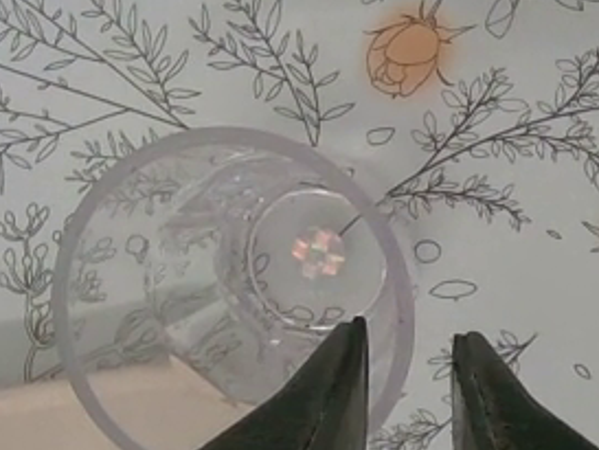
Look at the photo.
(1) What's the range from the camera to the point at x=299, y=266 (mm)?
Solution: I'd estimate 216 millimeters.
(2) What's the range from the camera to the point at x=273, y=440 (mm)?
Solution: I'd estimate 95 millimeters.
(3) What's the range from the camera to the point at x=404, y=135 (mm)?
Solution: I'd estimate 208 millimeters.
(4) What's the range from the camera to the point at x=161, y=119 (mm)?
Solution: I'd estimate 224 millimeters.
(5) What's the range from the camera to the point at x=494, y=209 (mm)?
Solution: I'd estimate 204 millimeters.
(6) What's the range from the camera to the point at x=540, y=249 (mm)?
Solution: I'd estimate 202 millimeters.
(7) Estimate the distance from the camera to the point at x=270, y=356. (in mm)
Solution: That's 221 millimeters.
